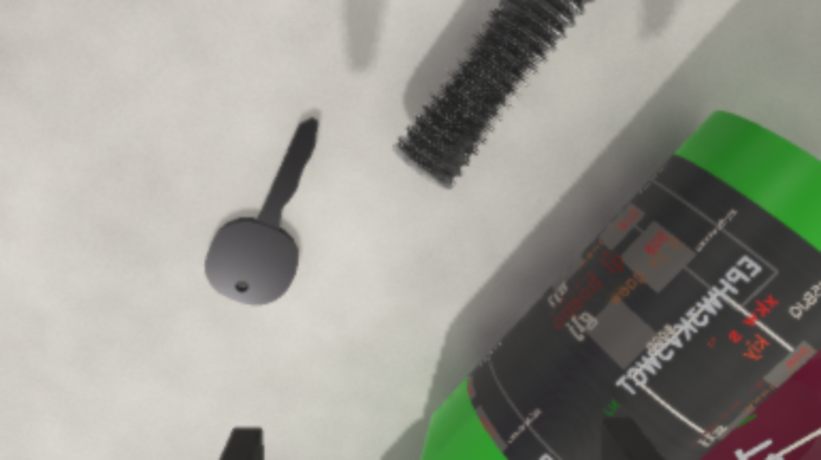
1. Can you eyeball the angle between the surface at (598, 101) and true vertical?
90°
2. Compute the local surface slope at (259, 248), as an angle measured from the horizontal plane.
0°
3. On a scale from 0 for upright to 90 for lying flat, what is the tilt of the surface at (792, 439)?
90°
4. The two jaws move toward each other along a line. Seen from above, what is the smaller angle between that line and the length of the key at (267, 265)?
63°
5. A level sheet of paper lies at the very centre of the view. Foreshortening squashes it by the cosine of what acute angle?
25°
